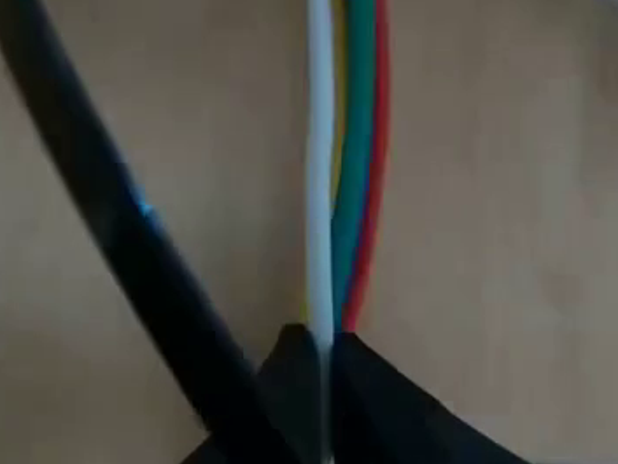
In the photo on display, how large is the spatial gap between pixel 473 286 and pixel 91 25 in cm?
11.0

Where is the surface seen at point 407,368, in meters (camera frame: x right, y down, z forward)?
(0.023, 0.032, 0.135)

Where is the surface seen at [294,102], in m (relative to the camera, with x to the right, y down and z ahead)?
(-0.004, -0.031, 0.138)

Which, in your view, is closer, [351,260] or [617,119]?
[351,260]

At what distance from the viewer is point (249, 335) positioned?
5.02 inches

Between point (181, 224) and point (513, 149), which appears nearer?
point (181, 224)

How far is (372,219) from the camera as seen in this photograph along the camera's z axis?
0.135 metres

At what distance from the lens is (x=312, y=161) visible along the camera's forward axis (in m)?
0.129

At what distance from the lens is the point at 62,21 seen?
12.9 centimetres

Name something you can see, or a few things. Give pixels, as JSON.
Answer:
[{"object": "cables", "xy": [340, 132]}]

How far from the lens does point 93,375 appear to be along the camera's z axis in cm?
12.0

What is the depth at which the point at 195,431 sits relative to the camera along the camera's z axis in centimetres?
12.3

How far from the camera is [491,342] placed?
5.57 inches

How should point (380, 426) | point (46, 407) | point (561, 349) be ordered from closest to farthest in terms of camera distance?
point (380, 426) < point (46, 407) < point (561, 349)

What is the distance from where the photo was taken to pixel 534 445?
140 mm

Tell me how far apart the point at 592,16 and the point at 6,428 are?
178 millimetres

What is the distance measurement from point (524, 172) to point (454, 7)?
0.046m
